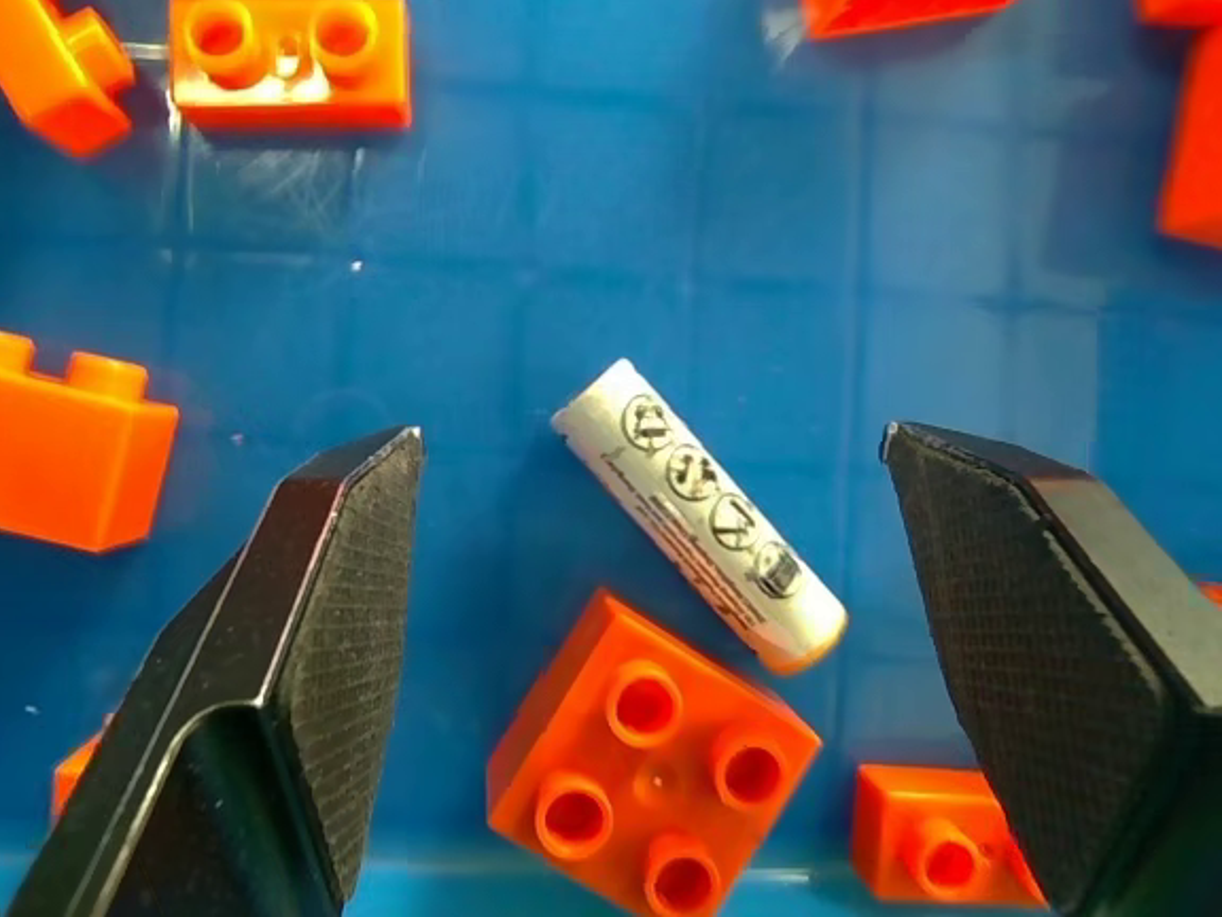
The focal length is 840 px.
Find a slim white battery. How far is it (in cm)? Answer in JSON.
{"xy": [701, 516], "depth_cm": 12.0}
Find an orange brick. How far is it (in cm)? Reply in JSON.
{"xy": [650, 744], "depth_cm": 11.2}
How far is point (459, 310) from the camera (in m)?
0.13
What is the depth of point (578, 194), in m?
0.14
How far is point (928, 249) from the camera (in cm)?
14.0
